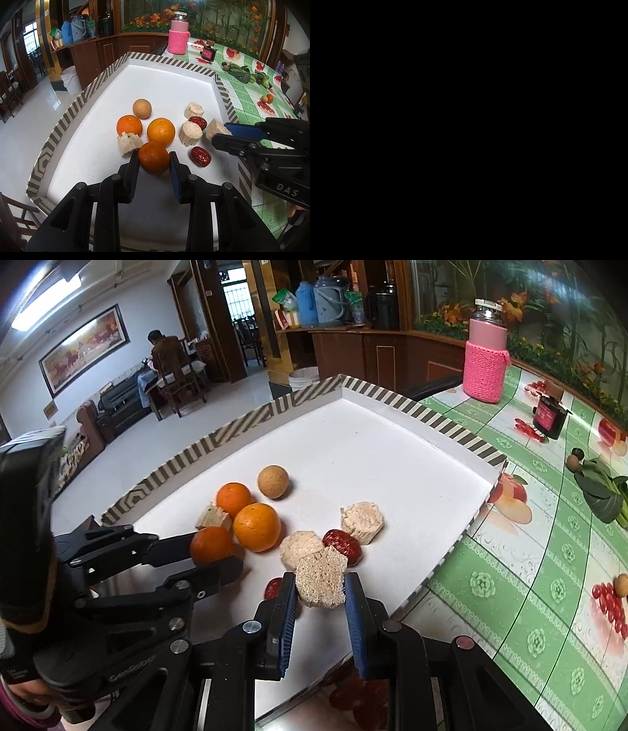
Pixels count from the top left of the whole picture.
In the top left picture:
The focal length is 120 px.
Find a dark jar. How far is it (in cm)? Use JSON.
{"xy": [208, 53], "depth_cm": 37.9}
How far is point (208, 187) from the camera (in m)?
0.07
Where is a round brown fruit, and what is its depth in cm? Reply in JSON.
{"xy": [142, 108], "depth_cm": 15.3}
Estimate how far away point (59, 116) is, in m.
1.17
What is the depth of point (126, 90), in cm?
20.4
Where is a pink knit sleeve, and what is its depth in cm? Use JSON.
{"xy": [178, 38], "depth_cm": 35.4}
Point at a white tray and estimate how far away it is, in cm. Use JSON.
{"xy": [170, 81], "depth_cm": 24.0}
